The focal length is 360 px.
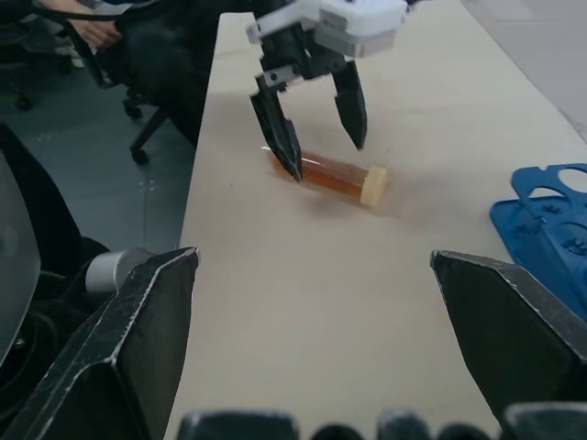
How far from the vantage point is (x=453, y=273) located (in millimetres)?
89

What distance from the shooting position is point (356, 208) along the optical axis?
0.311 metres

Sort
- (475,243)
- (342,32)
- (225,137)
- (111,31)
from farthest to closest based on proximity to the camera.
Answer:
1. (111,31)
2. (225,137)
3. (475,243)
4. (342,32)

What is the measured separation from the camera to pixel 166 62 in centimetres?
88.9

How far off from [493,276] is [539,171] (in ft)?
0.849

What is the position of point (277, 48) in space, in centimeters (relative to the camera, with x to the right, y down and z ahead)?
(-0.8, -12.0, 25.2)

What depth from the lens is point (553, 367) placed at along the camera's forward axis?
0.060 m

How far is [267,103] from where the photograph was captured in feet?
0.865

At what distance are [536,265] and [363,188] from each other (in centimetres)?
13.7

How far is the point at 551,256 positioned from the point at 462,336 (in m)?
0.205

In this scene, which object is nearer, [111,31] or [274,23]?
[274,23]

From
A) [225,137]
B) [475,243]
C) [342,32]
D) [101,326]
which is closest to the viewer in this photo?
[101,326]

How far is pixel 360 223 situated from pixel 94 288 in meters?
0.265

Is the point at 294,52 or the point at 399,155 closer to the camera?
the point at 294,52

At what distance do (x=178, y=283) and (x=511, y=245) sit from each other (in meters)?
0.281

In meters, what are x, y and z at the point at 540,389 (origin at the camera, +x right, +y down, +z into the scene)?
(0.044, 0.030, 0.063)

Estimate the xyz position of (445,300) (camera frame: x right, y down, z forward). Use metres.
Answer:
(0.041, 0.021, 0.094)

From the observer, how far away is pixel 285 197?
321mm

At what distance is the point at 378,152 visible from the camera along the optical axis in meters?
0.352

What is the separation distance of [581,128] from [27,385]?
22.03 inches

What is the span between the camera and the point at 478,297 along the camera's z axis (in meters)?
0.080

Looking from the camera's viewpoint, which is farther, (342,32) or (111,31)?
(111,31)

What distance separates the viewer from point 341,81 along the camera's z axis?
0.298 metres
